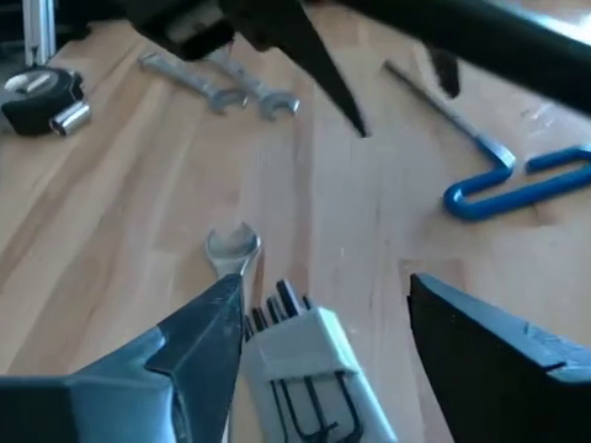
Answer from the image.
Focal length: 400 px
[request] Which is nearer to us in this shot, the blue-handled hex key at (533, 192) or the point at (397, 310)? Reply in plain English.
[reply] The point at (397, 310) is nearer.
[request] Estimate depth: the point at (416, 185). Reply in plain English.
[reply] Close to 23.6 cm.
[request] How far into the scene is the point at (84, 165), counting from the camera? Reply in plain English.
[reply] It's roughly 27.5 cm from the lens.
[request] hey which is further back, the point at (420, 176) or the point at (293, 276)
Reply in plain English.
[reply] The point at (420, 176) is more distant.
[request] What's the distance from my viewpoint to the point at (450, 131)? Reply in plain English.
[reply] The point at (450, 131) sits about 27.0 cm away.
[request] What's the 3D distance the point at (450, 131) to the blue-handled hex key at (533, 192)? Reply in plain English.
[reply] Close to 7.4 cm.
